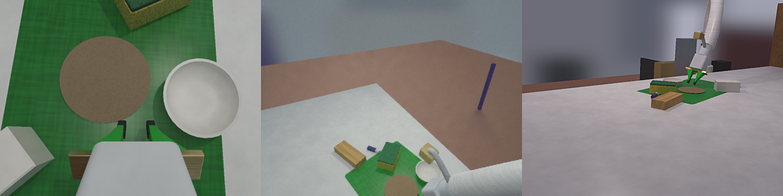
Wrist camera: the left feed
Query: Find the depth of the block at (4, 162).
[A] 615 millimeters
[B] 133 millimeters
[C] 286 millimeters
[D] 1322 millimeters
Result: B
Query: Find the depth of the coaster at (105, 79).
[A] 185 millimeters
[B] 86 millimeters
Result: A
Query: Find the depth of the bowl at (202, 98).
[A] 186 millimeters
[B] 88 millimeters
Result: A
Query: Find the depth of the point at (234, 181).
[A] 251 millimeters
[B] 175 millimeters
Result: B
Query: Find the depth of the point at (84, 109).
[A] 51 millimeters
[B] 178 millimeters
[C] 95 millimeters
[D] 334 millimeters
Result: B
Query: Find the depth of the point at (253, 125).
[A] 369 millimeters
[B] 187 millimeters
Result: B
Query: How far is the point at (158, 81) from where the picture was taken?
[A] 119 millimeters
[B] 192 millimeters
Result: B
